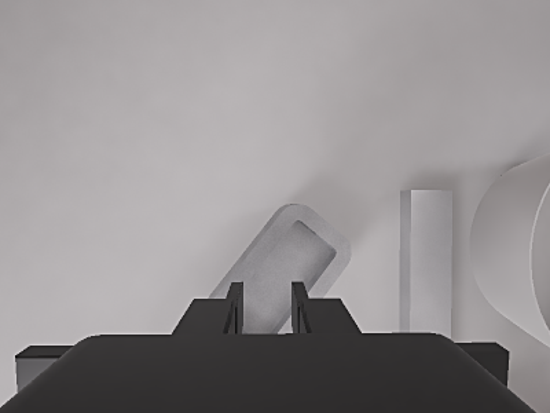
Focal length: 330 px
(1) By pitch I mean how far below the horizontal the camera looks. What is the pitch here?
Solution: 79°.
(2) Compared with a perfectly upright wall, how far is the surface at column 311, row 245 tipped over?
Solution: 89°.
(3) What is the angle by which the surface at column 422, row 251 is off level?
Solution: 0°.
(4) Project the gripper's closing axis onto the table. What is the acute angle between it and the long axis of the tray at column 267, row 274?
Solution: 51°.
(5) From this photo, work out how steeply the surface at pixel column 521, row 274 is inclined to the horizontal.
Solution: 82°.
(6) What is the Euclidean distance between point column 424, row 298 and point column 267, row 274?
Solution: 9.8 centimeters.
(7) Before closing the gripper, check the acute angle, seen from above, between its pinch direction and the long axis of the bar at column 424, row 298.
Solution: 90°.
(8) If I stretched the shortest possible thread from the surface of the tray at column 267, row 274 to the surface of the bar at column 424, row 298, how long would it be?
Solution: 4.0 centimeters.
